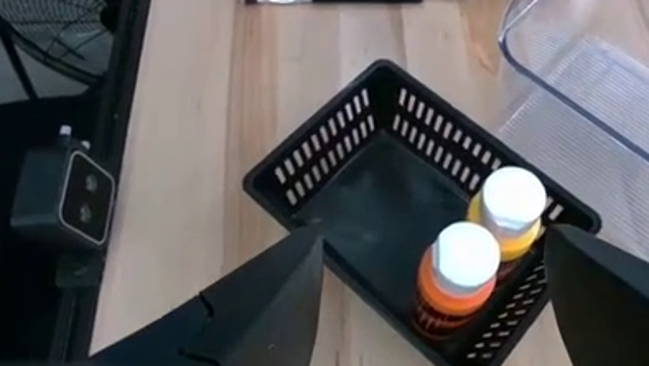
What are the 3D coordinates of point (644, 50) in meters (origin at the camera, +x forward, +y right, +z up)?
(0.361, 0.234, 0.097)

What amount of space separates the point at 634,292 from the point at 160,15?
399 millimetres

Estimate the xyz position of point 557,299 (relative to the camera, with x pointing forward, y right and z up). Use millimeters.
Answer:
(96, 43, -22)

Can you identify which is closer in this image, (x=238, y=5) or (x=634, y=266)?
(x=634, y=266)

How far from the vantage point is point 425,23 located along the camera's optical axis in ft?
1.269

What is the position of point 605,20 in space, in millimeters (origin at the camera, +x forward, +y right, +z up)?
(376, 211, 122)

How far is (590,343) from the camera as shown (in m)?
0.084

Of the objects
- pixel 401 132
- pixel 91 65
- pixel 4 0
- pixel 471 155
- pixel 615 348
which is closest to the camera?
pixel 615 348

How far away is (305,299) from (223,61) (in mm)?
317

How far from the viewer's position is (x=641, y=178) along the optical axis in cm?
32.1

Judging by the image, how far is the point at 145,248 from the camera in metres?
0.332

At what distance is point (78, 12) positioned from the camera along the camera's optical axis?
1.161m

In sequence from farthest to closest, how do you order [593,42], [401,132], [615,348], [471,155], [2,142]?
[2,142]
[593,42]
[401,132]
[471,155]
[615,348]

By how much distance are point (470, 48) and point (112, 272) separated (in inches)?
10.73

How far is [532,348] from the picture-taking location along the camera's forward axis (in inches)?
11.31

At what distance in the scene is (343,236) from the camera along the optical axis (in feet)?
1.058

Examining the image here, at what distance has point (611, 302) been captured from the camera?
76 mm

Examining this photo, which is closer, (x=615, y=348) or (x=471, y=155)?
(x=615, y=348)

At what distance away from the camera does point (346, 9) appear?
15.66 inches

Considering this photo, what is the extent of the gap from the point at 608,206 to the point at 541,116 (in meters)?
0.074

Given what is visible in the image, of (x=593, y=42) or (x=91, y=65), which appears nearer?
(x=593, y=42)

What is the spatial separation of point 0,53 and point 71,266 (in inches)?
53.63

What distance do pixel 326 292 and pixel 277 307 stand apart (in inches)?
9.29
